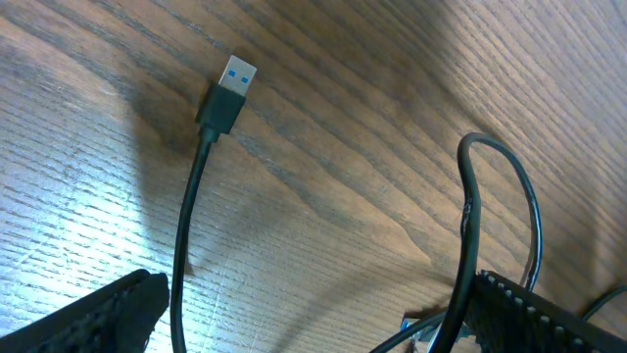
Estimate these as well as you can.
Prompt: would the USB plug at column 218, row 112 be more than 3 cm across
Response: No.

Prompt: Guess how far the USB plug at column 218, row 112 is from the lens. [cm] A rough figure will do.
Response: 13

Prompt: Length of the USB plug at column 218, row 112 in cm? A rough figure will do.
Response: 3

